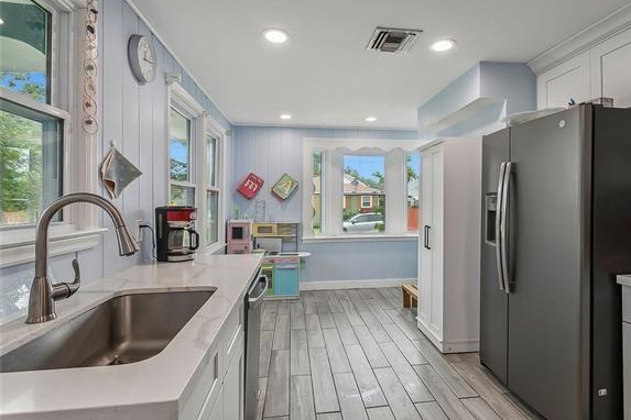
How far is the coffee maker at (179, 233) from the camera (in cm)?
215.6
